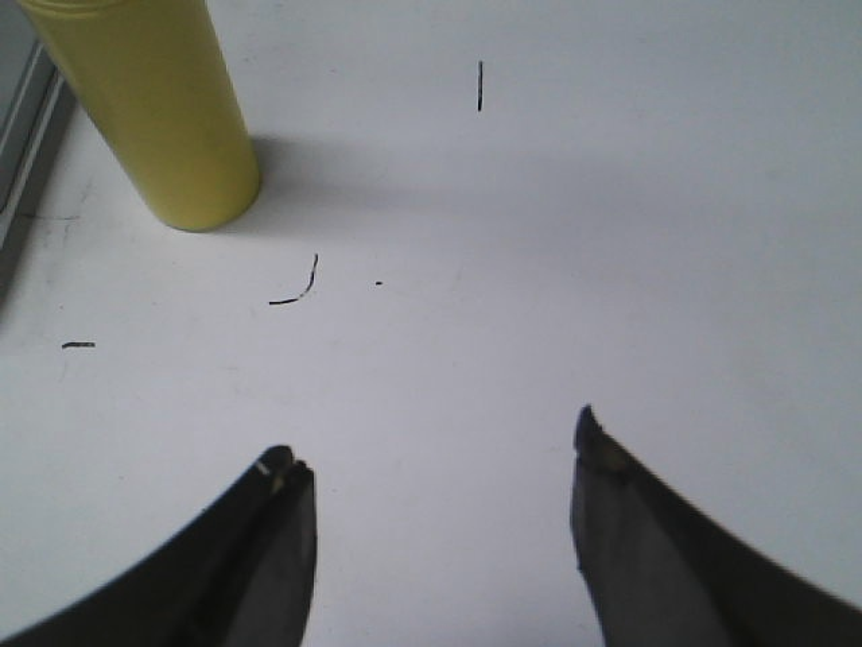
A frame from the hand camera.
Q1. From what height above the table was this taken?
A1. 31.3 cm

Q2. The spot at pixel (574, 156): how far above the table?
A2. 0.0 cm

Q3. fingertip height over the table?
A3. 19.3 cm

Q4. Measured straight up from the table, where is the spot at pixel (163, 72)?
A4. 11.1 cm

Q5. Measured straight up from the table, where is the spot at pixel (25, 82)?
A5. 4.0 cm

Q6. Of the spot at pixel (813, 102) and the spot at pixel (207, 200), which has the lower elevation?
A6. the spot at pixel (813, 102)

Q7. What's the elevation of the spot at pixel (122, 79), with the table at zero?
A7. 11.4 cm

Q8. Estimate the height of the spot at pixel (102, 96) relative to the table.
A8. 10.4 cm

